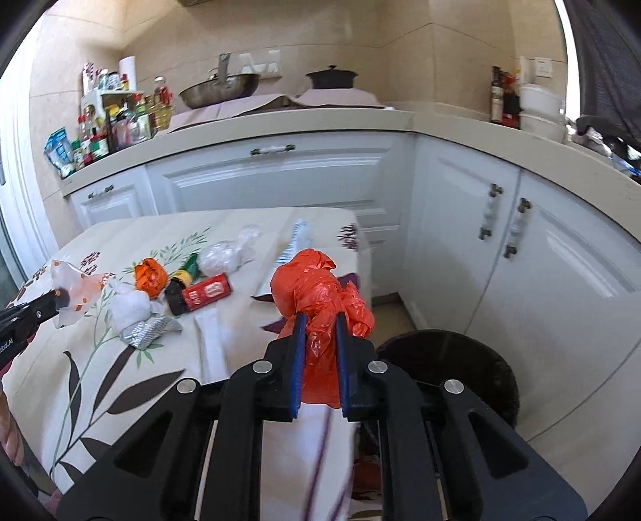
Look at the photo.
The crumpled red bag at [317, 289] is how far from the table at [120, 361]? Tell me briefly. About 21.3 cm apart.
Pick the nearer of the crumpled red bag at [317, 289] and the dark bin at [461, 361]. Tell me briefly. The crumpled red bag, it seems.
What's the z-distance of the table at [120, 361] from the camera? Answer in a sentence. It's about 16.4 cm away.
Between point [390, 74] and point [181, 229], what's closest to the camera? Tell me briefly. Looks like point [181, 229].
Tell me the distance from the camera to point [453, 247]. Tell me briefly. 56.0 cm from the camera.
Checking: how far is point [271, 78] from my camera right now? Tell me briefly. Looks like 90.3 cm.
